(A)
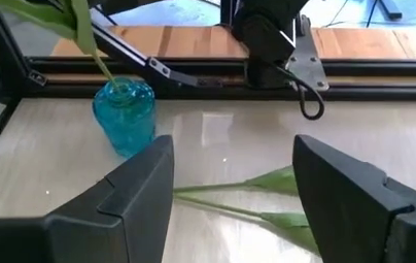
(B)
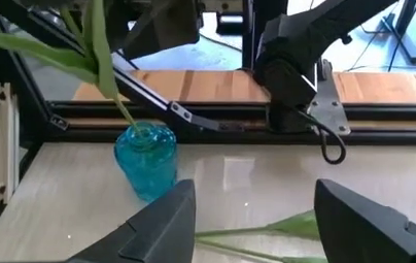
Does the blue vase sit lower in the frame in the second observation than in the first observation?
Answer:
yes
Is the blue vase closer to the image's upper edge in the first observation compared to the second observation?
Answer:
yes
